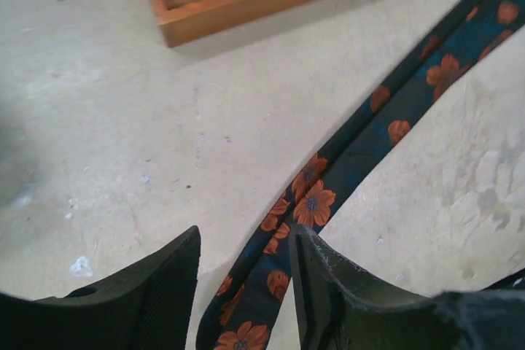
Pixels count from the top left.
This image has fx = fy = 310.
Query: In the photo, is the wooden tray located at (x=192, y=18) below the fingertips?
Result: no
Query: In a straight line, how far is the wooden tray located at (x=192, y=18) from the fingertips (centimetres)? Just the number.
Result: 14.6
